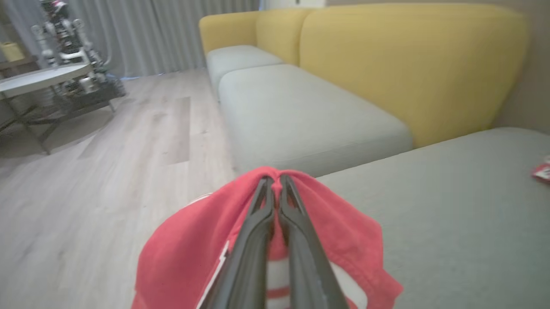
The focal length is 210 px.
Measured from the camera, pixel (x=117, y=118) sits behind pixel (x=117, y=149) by 0.42 meters.
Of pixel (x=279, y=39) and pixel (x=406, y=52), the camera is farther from pixel (x=279, y=39).
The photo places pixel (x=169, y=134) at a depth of 1.49 meters.
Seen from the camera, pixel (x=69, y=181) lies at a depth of 1.13 meters.
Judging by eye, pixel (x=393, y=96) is 0.78 meters from the camera.
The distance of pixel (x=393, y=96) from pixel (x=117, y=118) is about 2.06 meters.
